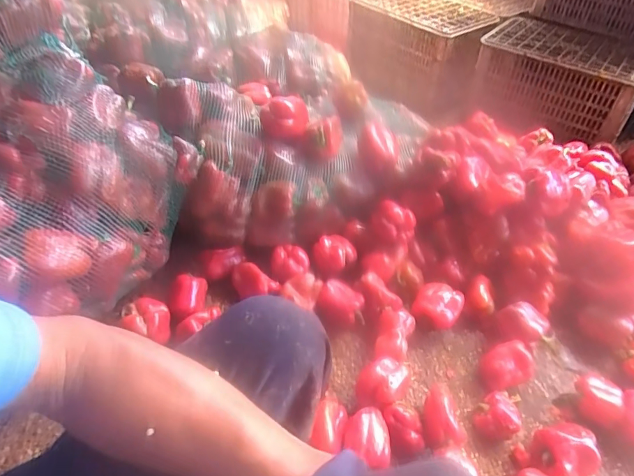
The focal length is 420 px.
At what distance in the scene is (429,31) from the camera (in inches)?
77.51

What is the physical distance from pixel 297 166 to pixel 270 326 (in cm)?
67.4

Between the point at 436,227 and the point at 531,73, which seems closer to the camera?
the point at 436,227

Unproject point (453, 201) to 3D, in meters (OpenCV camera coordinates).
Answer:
(0.314, -0.084, 0.931)

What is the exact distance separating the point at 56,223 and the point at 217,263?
345 mm

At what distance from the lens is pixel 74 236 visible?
75.6 centimetres

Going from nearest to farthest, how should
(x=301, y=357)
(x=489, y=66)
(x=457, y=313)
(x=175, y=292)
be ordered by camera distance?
(x=301, y=357) → (x=457, y=313) → (x=175, y=292) → (x=489, y=66)

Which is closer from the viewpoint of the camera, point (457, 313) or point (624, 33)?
point (457, 313)

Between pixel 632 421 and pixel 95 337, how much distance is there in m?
0.794

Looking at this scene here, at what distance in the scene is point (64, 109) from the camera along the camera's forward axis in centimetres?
83.1

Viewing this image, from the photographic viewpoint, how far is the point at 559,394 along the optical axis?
73.9 cm

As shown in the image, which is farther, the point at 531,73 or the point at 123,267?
the point at 531,73

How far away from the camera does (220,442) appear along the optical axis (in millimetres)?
307

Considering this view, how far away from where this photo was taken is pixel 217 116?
3.588 feet

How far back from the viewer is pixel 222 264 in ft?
3.316

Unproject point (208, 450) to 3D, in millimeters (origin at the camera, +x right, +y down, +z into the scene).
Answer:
(-78, 155, 311)

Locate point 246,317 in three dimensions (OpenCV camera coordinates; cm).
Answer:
(-6.6, 7.6, 40.6)

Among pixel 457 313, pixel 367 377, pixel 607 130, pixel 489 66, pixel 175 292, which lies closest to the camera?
pixel 367 377

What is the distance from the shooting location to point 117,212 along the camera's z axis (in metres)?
0.820

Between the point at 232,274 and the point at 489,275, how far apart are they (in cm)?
59.5

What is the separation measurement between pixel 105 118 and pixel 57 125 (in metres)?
0.100

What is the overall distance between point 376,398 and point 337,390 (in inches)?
4.56

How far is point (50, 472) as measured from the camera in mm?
377
